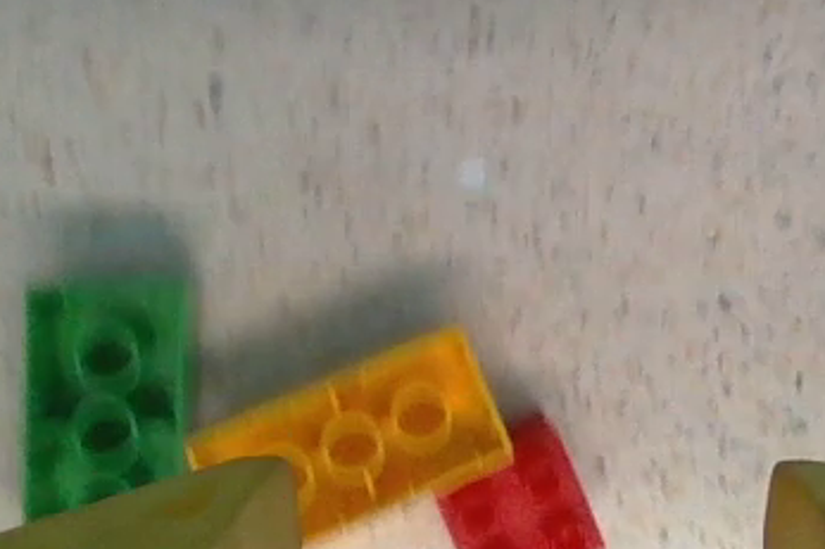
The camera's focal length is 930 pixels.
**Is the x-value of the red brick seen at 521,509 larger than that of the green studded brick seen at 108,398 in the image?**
yes

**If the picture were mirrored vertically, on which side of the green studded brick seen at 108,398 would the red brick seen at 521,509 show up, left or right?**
right

